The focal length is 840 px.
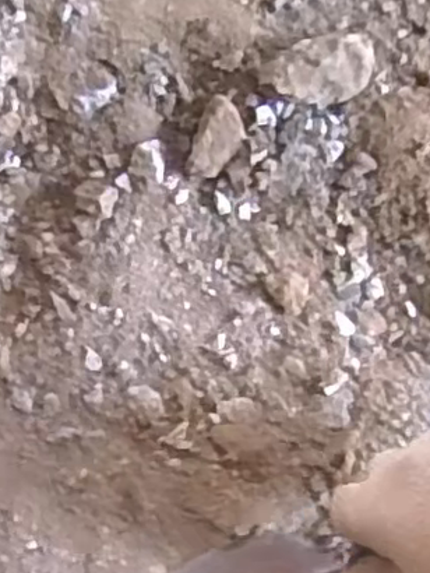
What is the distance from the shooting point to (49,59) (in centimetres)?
59.9

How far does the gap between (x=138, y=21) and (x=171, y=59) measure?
0.03 meters

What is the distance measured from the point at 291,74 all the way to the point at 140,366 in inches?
8.59

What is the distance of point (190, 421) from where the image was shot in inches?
22.07

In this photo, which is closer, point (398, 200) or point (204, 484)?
point (204, 484)

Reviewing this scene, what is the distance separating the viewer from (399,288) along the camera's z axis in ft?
2.00

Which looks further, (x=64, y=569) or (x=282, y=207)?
(x=282, y=207)

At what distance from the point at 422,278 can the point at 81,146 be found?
10.12 inches

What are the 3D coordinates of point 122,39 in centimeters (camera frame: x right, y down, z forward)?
(-6.5, -16.9, 60.2)

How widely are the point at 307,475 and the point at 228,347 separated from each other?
0.10 meters

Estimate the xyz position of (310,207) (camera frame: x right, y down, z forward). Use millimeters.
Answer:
(66, -54, 611)

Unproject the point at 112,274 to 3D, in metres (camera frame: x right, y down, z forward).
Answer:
(-0.071, -0.008, 0.582)

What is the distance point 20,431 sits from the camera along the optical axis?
54.6 centimetres

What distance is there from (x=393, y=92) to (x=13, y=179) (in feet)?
0.89

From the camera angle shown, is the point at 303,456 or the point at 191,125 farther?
the point at 191,125

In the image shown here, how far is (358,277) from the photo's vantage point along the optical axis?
23.85 inches

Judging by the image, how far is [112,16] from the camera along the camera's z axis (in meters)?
0.60

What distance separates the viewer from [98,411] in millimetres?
555

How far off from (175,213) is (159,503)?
8.05 inches

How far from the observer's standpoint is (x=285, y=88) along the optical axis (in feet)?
1.93

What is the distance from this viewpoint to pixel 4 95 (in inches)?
23.72
